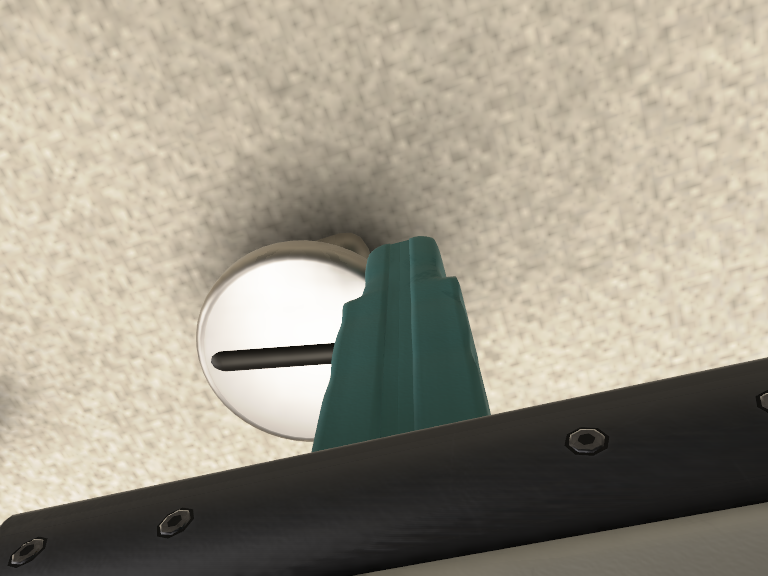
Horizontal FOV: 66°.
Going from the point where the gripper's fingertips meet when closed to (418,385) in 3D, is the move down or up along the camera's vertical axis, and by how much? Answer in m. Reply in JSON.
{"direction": "down", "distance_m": 0.021}

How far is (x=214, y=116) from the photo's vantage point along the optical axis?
0.683ft

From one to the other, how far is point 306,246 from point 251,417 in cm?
6.7

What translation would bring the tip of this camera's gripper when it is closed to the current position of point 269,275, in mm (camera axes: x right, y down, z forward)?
(-45, 0, 2)

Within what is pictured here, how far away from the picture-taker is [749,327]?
234 millimetres

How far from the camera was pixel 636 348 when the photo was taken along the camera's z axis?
0.24 metres

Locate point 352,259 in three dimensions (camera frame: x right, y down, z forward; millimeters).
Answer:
(-10, -9, 188)

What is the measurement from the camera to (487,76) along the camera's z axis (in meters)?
0.20

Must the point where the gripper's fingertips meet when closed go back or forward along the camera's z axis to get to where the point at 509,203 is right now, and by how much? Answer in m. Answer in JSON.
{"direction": "forward", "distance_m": 0.032}

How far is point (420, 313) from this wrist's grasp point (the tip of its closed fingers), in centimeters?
5.7

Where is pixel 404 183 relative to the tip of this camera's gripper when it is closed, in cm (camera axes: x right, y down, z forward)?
(-0.1, -3.4, 3.0)

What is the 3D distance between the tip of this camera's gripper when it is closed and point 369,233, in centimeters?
4.4

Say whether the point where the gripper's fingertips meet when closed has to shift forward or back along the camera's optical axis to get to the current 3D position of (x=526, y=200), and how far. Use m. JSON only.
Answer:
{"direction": "forward", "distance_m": 0.031}

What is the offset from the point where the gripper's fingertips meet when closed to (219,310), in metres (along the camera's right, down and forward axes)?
(-0.062, 0.011, 0.008)

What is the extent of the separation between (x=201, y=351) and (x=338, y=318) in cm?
4.9

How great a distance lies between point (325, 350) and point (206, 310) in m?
0.04

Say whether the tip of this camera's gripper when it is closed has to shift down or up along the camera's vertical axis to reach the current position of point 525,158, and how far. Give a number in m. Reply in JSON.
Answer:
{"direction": "up", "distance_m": 0.042}

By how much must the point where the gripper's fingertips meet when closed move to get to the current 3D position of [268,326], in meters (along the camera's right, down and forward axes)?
(-0.047, 0.017, 0.010)

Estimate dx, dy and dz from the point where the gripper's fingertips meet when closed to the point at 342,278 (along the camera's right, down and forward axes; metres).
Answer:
(-0.021, 0.001, 0.002)

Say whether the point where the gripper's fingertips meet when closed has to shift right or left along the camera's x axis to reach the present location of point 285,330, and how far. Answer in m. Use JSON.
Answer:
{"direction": "left", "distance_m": 0.041}
